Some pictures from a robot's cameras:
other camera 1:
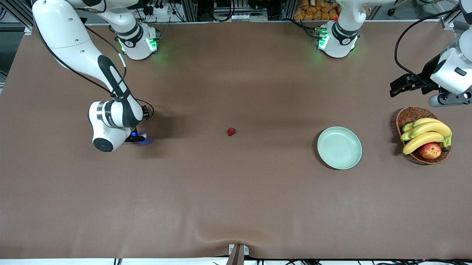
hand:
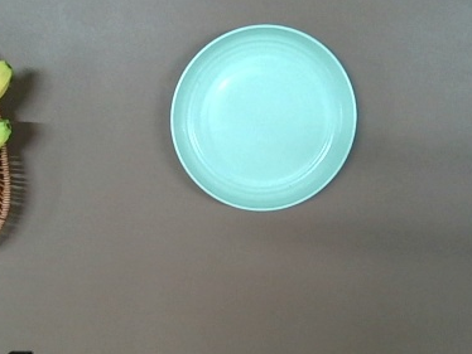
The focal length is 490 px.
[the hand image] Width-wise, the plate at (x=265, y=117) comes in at 0.202 m.
